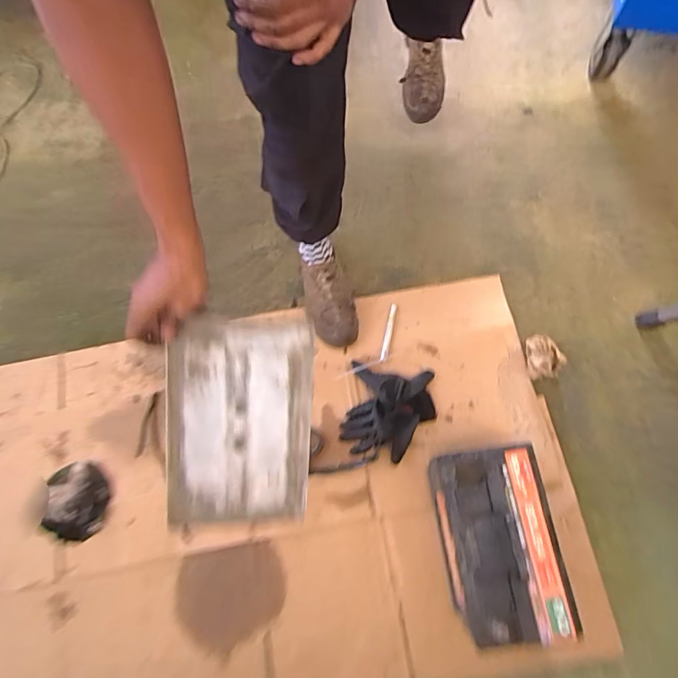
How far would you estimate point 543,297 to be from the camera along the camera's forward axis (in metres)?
1.05

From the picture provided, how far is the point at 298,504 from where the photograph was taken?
624mm

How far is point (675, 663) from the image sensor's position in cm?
78.2

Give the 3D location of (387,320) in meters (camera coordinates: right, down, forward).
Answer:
(0.116, -0.044, 1.025)

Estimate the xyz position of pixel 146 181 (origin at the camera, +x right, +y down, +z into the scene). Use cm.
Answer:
(-19.7, -16.1, 44.3)

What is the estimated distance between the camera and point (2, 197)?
1237 mm

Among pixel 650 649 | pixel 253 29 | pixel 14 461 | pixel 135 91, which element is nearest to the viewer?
pixel 135 91

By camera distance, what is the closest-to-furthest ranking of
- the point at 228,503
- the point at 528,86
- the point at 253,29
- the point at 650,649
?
1. the point at 253,29
2. the point at 228,503
3. the point at 650,649
4. the point at 528,86

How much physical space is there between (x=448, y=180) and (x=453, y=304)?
362mm

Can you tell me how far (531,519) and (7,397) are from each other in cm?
113.0

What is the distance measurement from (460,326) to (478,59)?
0.86m

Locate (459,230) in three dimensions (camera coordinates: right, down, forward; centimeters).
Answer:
(30.7, -27.6, 110.3)

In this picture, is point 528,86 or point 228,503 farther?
point 528,86

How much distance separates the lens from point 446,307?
40.97 inches

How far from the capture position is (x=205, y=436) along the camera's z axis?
1.937 feet

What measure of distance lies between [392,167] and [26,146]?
113.8 cm

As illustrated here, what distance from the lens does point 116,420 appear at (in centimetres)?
98.7

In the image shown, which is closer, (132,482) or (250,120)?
(132,482)

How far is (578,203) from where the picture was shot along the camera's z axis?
1105mm

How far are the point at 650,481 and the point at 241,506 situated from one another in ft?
2.72

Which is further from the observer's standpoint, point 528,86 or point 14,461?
point 528,86

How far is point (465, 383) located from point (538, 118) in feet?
2.66

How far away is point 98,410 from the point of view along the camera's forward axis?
1.01 metres
